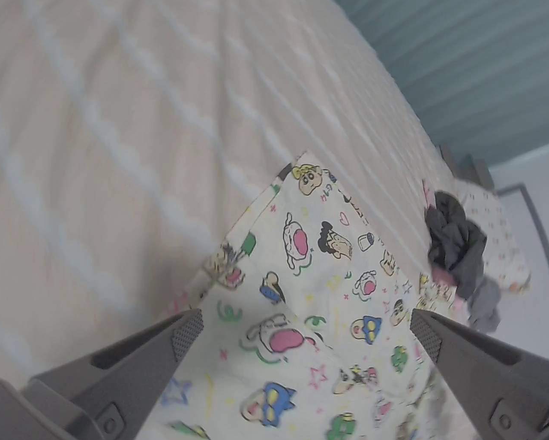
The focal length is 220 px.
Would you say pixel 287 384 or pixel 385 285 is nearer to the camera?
pixel 287 384

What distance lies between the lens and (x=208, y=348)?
0.457 feet

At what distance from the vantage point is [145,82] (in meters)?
0.178

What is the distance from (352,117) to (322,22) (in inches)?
15.36

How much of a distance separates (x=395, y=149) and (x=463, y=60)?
1.058 meters

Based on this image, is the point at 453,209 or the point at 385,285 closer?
the point at 385,285

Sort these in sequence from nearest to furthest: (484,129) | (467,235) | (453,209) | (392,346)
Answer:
1. (392,346)
2. (467,235)
3. (453,209)
4. (484,129)

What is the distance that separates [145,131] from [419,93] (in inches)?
61.24

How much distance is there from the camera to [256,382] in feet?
0.490

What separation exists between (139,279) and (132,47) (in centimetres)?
22.5

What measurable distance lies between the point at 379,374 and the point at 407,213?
359 millimetres

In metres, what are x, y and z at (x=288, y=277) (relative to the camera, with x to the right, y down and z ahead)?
(0.014, 0.059, 0.224)

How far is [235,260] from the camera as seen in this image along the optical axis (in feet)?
0.616

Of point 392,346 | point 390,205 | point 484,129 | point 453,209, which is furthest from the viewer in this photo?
point 484,129

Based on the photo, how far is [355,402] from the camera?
0.210m

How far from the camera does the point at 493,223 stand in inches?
33.64

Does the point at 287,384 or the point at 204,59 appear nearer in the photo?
the point at 287,384

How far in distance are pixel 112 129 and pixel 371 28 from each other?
1.442m

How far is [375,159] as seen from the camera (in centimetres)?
43.7

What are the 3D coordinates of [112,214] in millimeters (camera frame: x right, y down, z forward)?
(-120, -2, 147)

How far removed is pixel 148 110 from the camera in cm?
17.7

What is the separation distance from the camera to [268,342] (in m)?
0.168

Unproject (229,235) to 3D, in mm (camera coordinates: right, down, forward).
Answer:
(-39, 14, 195)
